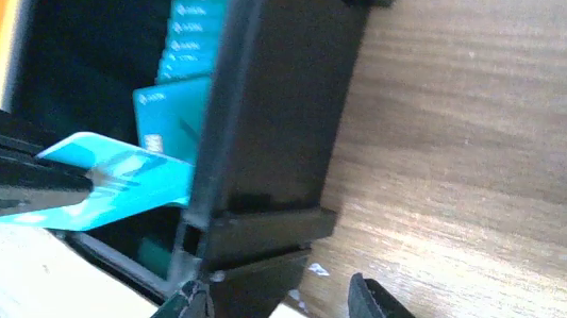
Question: If someone wants to set a spoon beside the teal credit card located at 136,180 on the side opposite the gripper, which side, left or right, in the camera's view should they use? Answer in JSON.
Answer: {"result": "left"}

Question: If the camera swivels sideways, in which direction, right or left, does the teal credit card located at 136,180 get centred before it is lost? Answer in JSON.
Answer: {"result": "left"}

